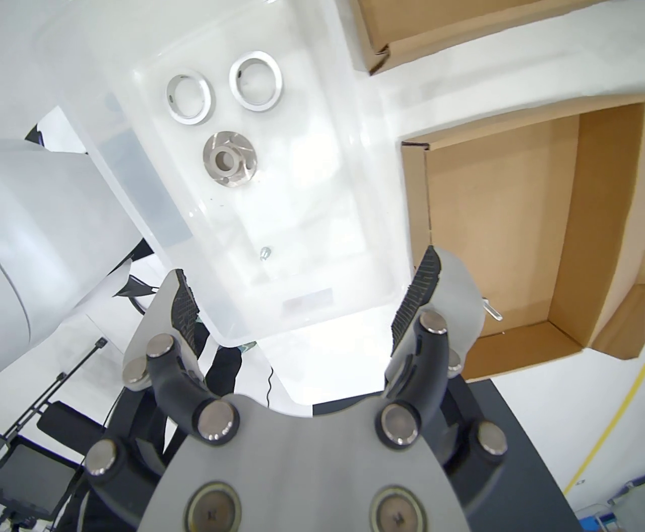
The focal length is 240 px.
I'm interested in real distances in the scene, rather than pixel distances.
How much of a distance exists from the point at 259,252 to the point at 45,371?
7.463ft

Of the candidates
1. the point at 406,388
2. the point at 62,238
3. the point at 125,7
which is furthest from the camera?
the point at 62,238

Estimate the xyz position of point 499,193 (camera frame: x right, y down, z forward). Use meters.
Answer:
(0.225, -0.078, 0.268)

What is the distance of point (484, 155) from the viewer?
0.251 metres

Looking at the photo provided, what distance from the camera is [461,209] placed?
0.914 ft

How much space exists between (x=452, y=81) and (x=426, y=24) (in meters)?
0.056

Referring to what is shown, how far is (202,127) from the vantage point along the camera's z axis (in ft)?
0.811

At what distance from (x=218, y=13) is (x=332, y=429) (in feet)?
1.023

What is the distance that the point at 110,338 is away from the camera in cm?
135.7

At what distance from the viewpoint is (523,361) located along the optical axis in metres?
0.314

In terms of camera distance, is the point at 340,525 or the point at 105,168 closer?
the point at 340,525

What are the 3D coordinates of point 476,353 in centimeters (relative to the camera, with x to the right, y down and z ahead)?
(25.2, 14.0, 34.5)

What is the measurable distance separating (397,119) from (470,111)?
0.076 m

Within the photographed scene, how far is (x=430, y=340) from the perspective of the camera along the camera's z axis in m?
0.076

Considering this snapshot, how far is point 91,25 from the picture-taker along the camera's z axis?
19.5 cm

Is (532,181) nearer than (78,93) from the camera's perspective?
No

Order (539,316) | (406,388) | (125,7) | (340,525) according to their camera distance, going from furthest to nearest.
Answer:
(539,316)
(125,7)
(406,388)
(340,525)

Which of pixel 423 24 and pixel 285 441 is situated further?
pixel 423 24

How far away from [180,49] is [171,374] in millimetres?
284

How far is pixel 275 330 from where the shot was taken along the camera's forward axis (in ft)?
0.818

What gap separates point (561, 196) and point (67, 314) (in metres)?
0.609

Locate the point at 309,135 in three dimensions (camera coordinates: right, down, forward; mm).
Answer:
(1, -130, 249)

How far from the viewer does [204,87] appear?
0.720 feet
